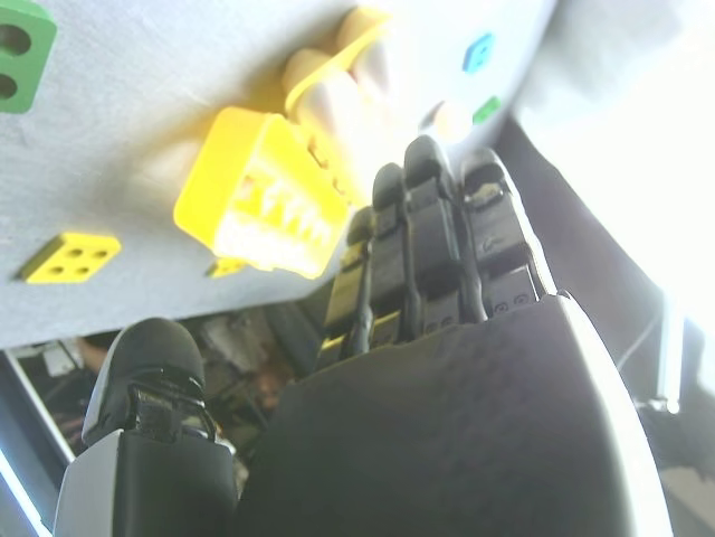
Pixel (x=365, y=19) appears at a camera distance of 8.3 inches.
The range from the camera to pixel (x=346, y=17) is 8.6 inches.
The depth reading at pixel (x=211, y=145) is 8.3 inches.
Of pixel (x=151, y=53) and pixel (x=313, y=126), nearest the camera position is pixel (x=151, y=53).
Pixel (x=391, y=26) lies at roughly 8.3 inches from the camera.
